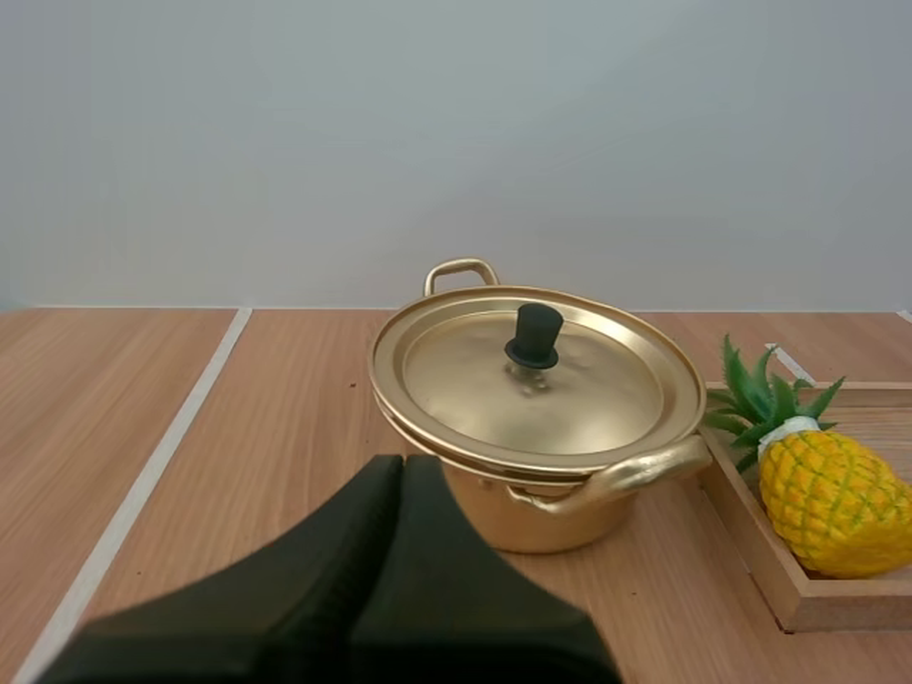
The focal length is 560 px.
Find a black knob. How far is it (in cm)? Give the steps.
Location: (537, 334)
Opposite edges: (528, 366), (540, 303)
Size in pixels = sqrt((540 - 528)^2 + (366 - 303)^2) = 64 px
True size: about 3.2 cm
Depth = focal length * true size / size in pixels = 560 * 3.2 / 64 = 28.0 cm
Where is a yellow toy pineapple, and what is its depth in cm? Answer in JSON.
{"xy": [827, 492], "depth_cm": 23.7}
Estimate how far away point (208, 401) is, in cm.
37.2
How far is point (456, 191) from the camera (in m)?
0.45
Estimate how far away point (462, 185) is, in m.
0.44
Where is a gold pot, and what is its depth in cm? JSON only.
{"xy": [535, 426], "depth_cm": 24.6}
